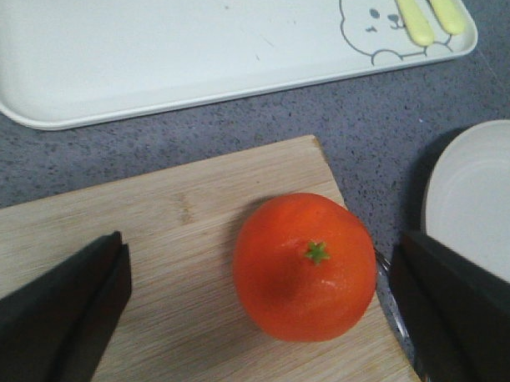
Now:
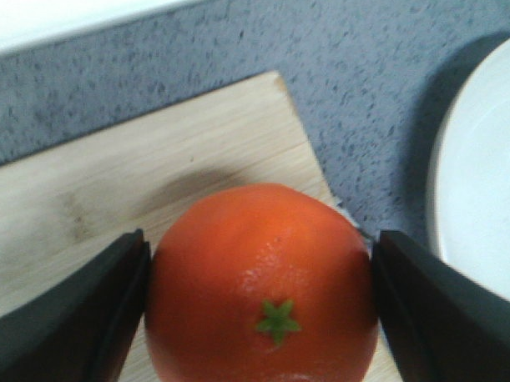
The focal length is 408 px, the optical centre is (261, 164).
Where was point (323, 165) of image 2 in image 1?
[344, 200]
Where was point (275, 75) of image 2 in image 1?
[313, 137]
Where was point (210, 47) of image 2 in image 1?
[270, 120]
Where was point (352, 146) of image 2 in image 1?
[365, 191]
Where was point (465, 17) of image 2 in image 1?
[444, 114]
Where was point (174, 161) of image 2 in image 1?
[246, 181]
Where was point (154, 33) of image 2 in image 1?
[235, 110]
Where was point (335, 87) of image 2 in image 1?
[352, 152]
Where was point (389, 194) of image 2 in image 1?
[394, 228]
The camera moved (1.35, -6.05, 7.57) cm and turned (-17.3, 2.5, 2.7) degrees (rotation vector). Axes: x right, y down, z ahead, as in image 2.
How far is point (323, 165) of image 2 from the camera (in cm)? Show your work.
Match in image 1: (344, 200)
Lens distortion: small
Corrected for the turn = (344, 200) rotated by (17.3, -2.5, -2.7) degrees = (326, 72)
Shift in y = 72 - 165 = -93 px
Pixels from centre = 72 - 164 = -92 px
Depth = (focal length · move down - pixels from centre · move ahead) / shift = (408 · (-6.05) - (-92) · 7.57) / (-93) = (-2468.4 - (-696.44)) / (-93) = -1771.96 / (-93) = 19.1 cm
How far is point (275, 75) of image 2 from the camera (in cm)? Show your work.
Match in image 1: (313, 137)
Lens distortion: small
Corrected for the turn = (313, 137) rotated by (17.3, -2.5, -2.7) degrees = (293, 5)
Shift in y = 5 - 75 = -70 px
Pixels from centre = 5 - 164 = -159 px
Depth = (focal length · move down - pixels from centre · move ahead) / shift = (408 · (-6.05) - (-159) · 7.57) / (-70) = (-2468.4 - (-1203.63)) / (-70) = -1264.77 / (-70) = 18.1 cm
